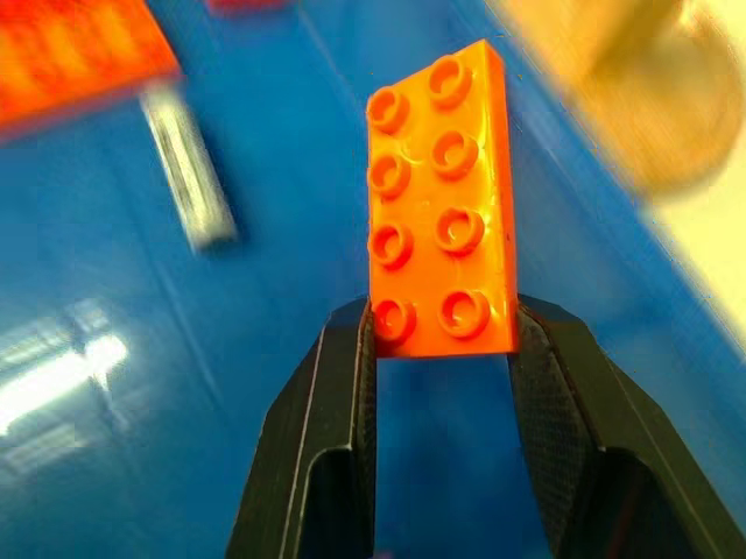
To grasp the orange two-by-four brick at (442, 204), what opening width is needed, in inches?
Approximately 1.2 in
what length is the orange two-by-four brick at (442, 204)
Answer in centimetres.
Approximately 6.0 cm
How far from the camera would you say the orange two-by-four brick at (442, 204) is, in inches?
Approximately 3.6 in
